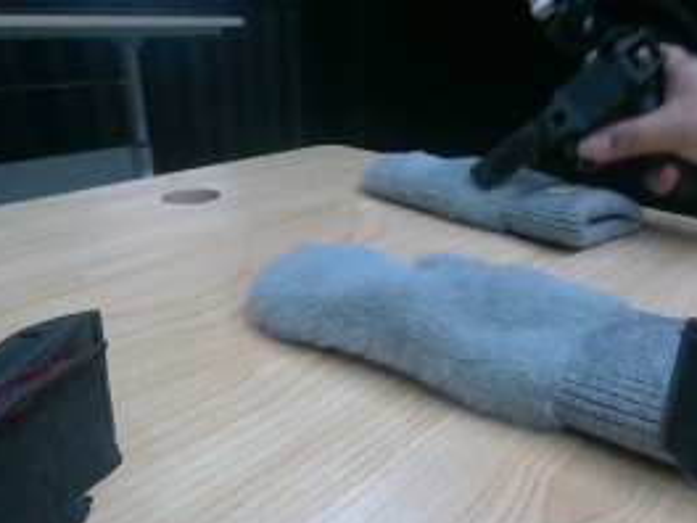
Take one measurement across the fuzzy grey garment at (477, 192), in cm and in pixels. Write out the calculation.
Physical size ≈ 21.1 cm
Edges: (367, 169), (638, 227)
Size in pixels = sqrt((638 - 367)^2 + (227 - 169)^2) = 277 px
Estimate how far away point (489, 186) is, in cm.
41.5
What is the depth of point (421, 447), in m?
0.20
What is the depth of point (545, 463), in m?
0.19
